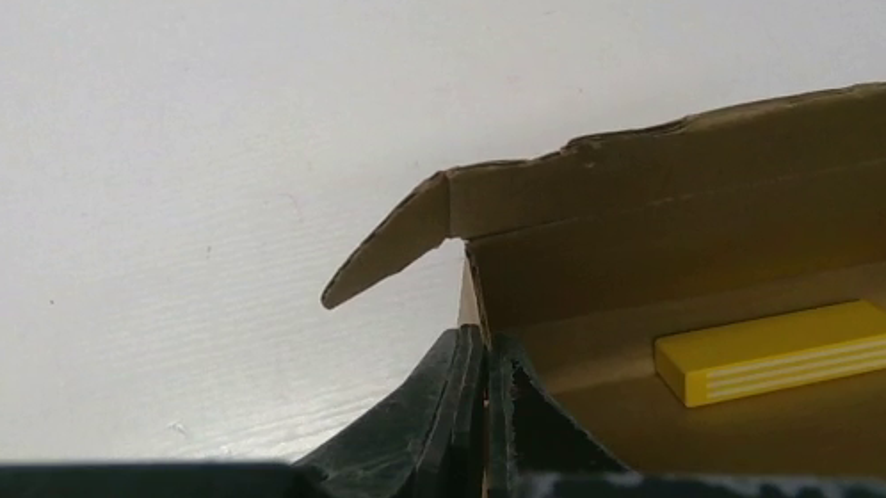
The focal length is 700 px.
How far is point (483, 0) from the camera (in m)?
0.306
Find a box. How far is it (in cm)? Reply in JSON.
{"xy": [789, 207], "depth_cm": 17.8}
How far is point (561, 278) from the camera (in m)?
0.196
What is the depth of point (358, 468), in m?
0.076
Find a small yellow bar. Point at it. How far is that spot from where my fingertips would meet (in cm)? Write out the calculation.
Where the fingertips would meet: pixel (486, 338), depth ≈ 15.0 cm
Small yellow bar: pixel (787, 353), depth ≈ 23.2 cm
Ahead = object depth − fingertip depth = 23.2 − 15.0 = 8.2 cm
Right of the fingertips ≈ 9.8 cm
Down from the fingertips ≈ 1.4 cm
Straight-line distance = √(ahead² + right² + down²) = √(8.2² + 9.8² + 1.4²) = 12.9 cm
